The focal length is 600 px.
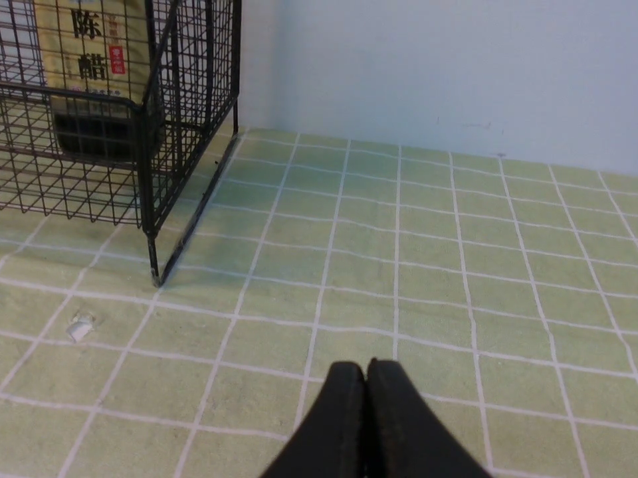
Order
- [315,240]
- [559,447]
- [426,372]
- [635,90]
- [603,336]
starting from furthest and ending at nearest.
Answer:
[635,90] → [315,240] → [603,336] → [426,372] → [559,447]

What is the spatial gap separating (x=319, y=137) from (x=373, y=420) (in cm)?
51.3

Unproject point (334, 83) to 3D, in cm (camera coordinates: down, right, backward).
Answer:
(-14.5, 1.5, -56.4)

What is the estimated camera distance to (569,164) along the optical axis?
1.949 feet

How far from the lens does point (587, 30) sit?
51.8cm

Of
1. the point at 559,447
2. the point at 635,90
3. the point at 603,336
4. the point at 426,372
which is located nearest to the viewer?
the point at 559,447

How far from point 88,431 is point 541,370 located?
0.248 meters

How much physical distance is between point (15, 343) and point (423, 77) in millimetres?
397

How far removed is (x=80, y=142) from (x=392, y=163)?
27.1 centimetres

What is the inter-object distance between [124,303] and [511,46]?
39.1 centimetres

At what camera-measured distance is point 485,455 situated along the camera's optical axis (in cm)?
29.7

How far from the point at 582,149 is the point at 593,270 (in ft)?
0.608

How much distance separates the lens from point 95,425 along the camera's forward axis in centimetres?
29.6

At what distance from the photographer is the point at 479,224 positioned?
485 mm

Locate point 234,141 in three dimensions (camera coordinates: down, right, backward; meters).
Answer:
(-0.091, -0.077, -0.563)

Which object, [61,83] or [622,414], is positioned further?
[61,83]

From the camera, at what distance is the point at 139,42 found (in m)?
0.374

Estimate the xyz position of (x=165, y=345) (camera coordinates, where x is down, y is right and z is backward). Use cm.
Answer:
(6.0, -8.6, -34.3)

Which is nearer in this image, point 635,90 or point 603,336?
point 603,336

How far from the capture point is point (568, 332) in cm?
38.1

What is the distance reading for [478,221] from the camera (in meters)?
0.489

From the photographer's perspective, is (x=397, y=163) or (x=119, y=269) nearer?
(x=119, y=269)

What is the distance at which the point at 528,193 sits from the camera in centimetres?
54.0
